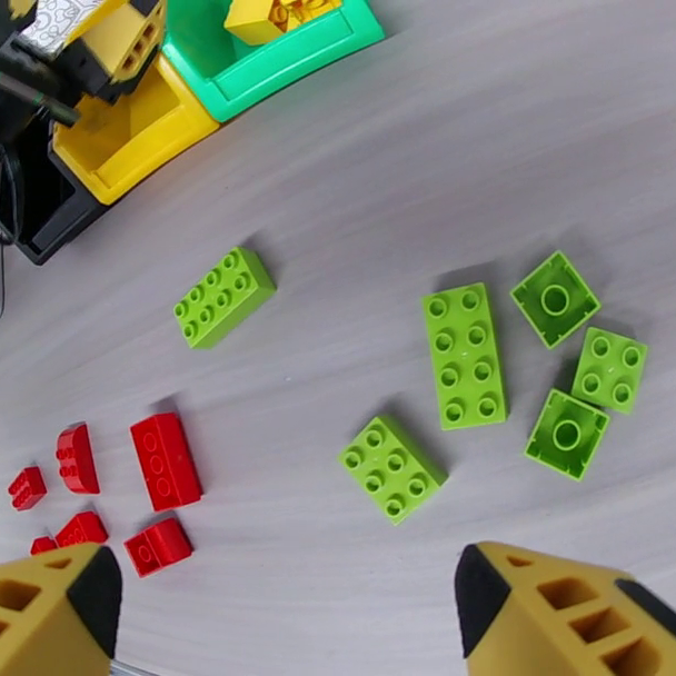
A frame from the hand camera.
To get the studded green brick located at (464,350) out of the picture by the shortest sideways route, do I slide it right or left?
right

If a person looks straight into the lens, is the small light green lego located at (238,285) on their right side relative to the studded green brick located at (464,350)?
yes

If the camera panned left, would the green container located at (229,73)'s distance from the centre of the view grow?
no

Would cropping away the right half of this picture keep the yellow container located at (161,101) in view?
yes

